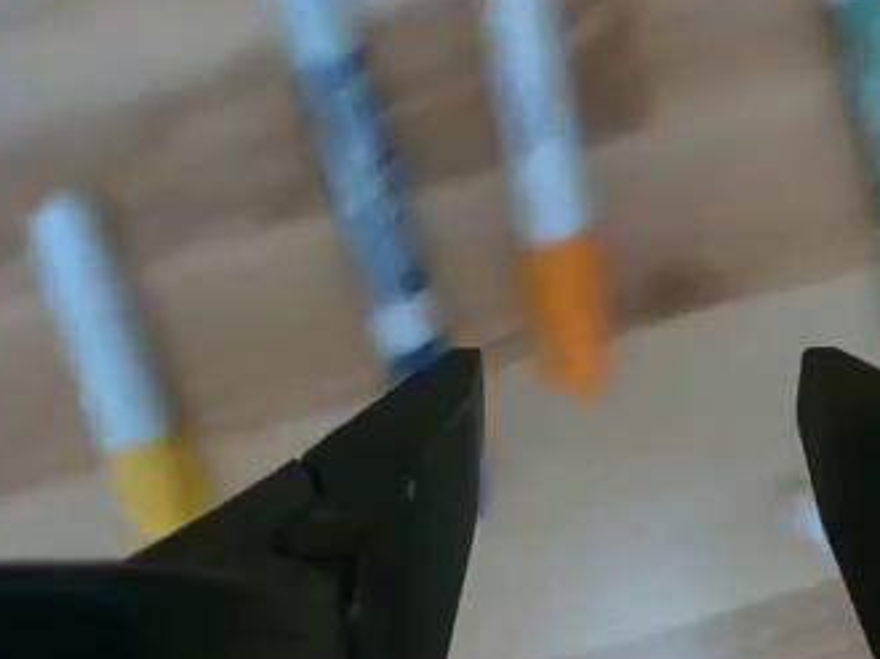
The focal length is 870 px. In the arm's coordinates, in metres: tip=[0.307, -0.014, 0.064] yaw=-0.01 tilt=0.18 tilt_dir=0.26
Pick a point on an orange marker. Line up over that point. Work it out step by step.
Orange marker: at (553, 196)
Spot straight below the gripper: (565, 241)
Gap right in the image ≈ -0.002 m
Gap up in the image ≈ 0.009 m
Image right, in the arm's axes = (cos(yaw), sin(yaw)) = (cos(-0.01), sin(-0.01)) = (1.000, -0.010)
Image up, in the arm's axes = (-sin(yaw), cos(yaw)) = (0.010, 1.000)
Move = gap right × image right + gap up × image up = -0.002 × (1.000, -0.010) + 0.009 × (0.010, 1.000) = (-0.002, 0.009) m
Target = tip + move = (0.307, -0.014) + (-0.002, 0.009) = (0.305, -0.005) m
Distance to move = √((-0.002)² + 0.009²) = 0.009 m
Lined up before the move (within 0.02 m)? 0.009 < 0.02, so yes
